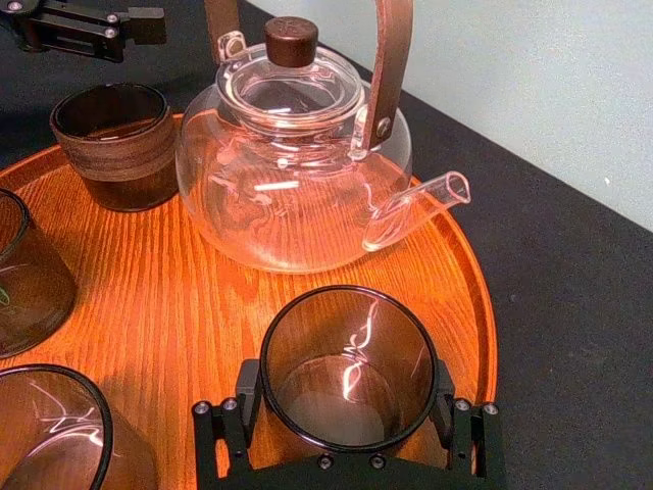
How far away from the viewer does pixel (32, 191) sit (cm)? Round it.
The distance from the camera to pixel (32, 191) is 28 cm.
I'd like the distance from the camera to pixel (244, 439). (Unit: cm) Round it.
Seen from the camera, pixel (244, 439) lies at a depth of 14 cm.
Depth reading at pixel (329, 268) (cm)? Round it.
The camera depth at pixel (329, 268) is 23 cm.
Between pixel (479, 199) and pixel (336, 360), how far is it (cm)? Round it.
distance from pixel (336, 360) to pixel (479, 199) is roughly 18 cm
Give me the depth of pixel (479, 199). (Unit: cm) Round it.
The z-distance from the camera to pixel (479, 199) is 31 cm.
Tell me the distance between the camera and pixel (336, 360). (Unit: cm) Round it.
Pixel (336, 360) lies at roughly 20 cm from the camera.
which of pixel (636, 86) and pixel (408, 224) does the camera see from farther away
Between pixel (636, 86) and pixel (408, 224), the greater distance from the camera belongs to pixel (636, 86).
